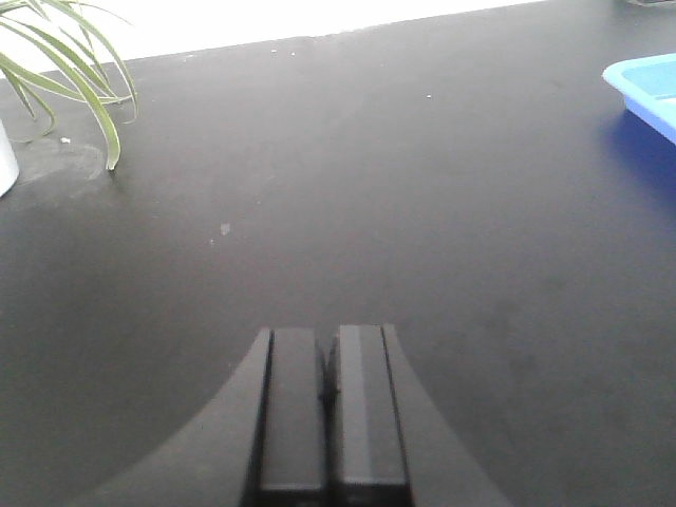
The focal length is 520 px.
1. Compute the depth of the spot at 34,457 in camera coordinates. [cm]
Roughly 25.8 cm.
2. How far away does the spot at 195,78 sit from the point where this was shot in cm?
Roughly 68.8 cm.
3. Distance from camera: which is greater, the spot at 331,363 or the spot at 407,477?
The spot at 331,363.
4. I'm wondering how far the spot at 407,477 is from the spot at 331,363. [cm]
Roughly 3.5 cm.
